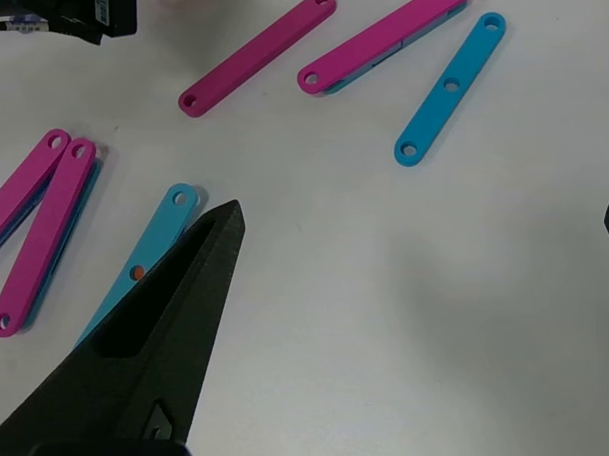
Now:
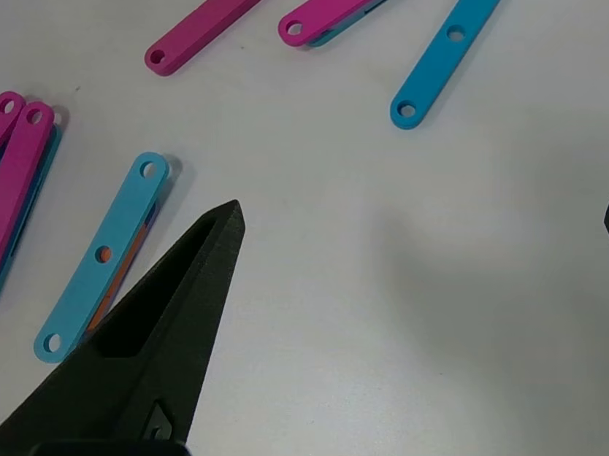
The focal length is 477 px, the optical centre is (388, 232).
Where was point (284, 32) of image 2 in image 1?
[302, 81]
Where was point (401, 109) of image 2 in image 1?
[403, 149]
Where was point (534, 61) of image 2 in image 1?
[519, 109]
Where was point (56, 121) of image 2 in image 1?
[97, 155]
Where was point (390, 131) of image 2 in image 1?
[392, 169]
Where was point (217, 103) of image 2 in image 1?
[241, 141]
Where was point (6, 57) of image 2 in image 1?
[55, 99]
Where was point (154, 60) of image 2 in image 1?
[186, 103]
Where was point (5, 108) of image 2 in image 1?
[52, 143]
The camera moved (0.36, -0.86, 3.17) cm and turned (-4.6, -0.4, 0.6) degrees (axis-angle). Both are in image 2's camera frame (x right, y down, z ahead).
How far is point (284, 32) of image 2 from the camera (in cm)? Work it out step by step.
Match in image 1: (302, 81)
Lens distortion: small
Corrected for the turn = (302, 81) rotated by (4.6, 0.4, -0.6) degrees = (301, 39)
Parallax in x = 301 - 284 = 17 px
Pixels from centre = 301 - 388 = -87 px
Depth = (focal length * move right - pixels from centre * move ahead) / parallax = (477 * 0.36 - (-87) * 3.17) / 17 = (171.72 - (-275.79)) / 17 = 447.51 / 17 = 26.3 cm
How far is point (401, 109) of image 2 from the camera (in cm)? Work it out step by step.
Match in image 1: (403, 149)
Lens distortion: small
Corrected for the turn = (403, 149) rotated by (4.6, 0.4, -0.6) degrees = (406, 109)
Parallax in x = 406 - 401 = 5 px, too small to triangulate
Depth by eye ≈ 25.2 cm
